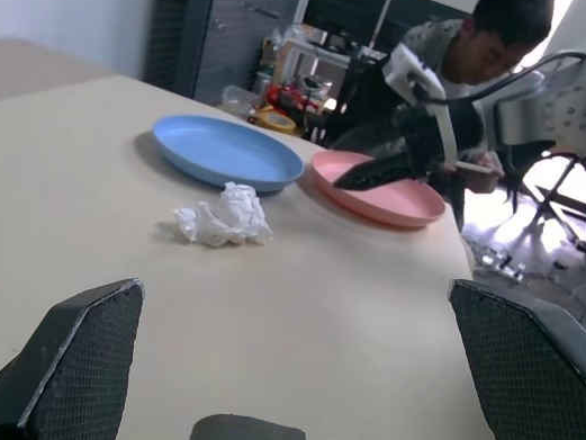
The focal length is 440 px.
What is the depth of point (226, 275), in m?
0.354
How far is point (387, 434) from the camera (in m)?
0.261
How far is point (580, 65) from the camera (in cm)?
37.1
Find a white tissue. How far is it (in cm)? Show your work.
Location: (234, 220)
Opposite edges: (184, 235), (260, 205)
Size in pixels = √((260 - 184)² + (235 - 205)²) = 82 px
Real size ≈ 7.3 cm
Distance = focal length × real size / size in pixels = 440 × 7.3 / 82 = 39.2 cm
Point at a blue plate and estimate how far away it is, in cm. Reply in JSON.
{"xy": [216, 151], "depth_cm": 55.9}
